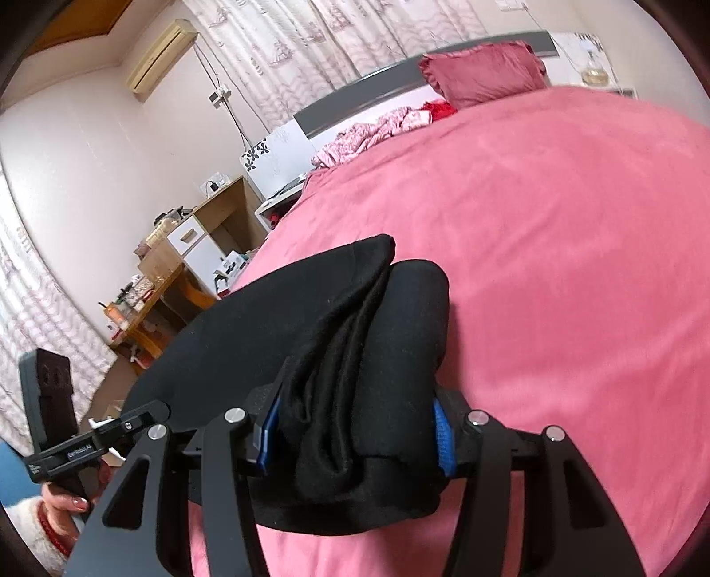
(1) closer to camera: pixel (373, 142) or pixel (198, 114)?
Solution: pixel (373, 142)
(2) Pick the farther one: pixel (275, 214) or pixel (451, 336).
Solution: pixel (275, 214)
(3) Is the distance from the camera to pixel (262, 145) smaller than the distance from the camera to pixel (414, 223)?
Solution: nope
(4) Depth to pixel (287, 104), please. [centimeters]
Solution: 142 cm
